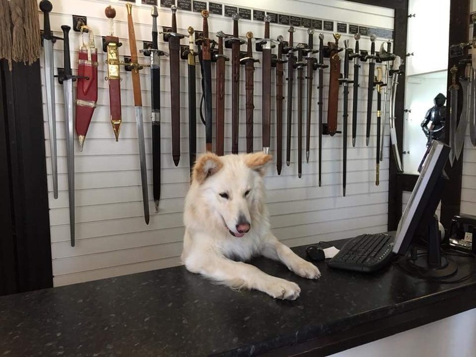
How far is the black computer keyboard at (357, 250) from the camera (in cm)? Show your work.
Edge pixels: (329, 260), (393, 257)
True size ≈ 26.1 cm
Size in pixels = √((393 - 329)² + (260 - 257)²) = 64 px
Focal length ≈ 360 px
Distance = focal length · true size / size in pixels = 360 · 26.1 / 64 = 146.8 cm
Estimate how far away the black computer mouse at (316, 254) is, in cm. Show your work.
Edge pixels: (305, 253), (324, 253)
True size ≈ 8.1 cm
Size in pixels = 324 - 305 = 19 px
Distance = focal length · true size / size in pixels = 360 · 8.1 / 19 = 153.5 cm
